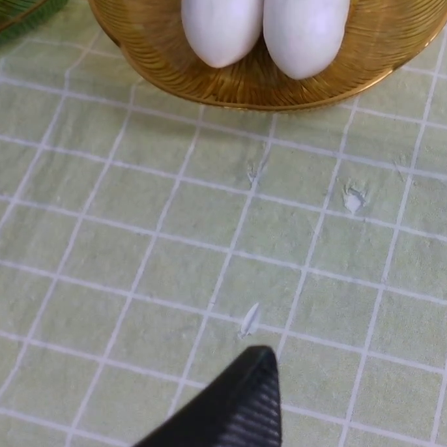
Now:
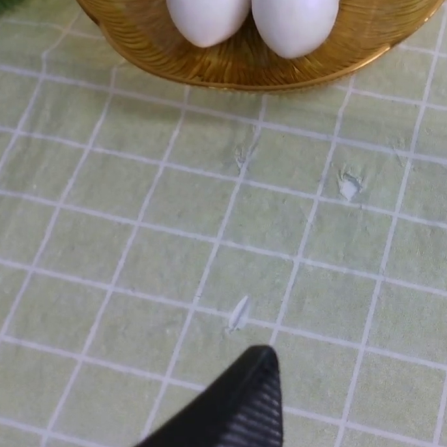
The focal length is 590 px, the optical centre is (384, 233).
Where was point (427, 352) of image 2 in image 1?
[426, 356]
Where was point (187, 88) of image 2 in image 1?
[202, 107]
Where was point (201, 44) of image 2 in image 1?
[215, 65]
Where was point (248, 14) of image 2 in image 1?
[259, 37]
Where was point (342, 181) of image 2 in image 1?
[347, 195]
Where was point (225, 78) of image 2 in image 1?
[237, 97]
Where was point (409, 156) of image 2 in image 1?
[410, 172]
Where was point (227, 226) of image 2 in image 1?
[240, 237]
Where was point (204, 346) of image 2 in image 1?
[218, 349]
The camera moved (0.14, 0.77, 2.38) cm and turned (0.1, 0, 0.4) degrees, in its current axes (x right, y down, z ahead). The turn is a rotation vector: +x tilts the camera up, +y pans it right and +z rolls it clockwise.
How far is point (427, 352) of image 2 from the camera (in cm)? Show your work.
Match in image 1: (426, 356)
Lens distortion: small
With the camera's turn undone = (426, 356) rotated by (-0.1, 0, -0.4) degrees = (427, 357)
Parallax in y = 357 - 352 = 5 px, too small to triangulate
Depth by eye ~ 31.8 cm
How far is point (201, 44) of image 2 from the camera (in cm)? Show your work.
Match in image 1: (215, 65)
Lens distortion: small
With the camera's turn undone = (215, 65) rotated by (-0.1, 0, -0.4) degrees = (214, 67)
Parallax in y = 67 - 44 = 23 px
Pixels from centre = 67 - 233 = -166 px
Depth = (focal length * move down - pixels from centre * move ahead) / parallax = (590 * 0.77 - (-166) * 2.38) / 23 = (454.3 - (-395.08)) / 23 = 849.38 / 23 = 36.9 cm
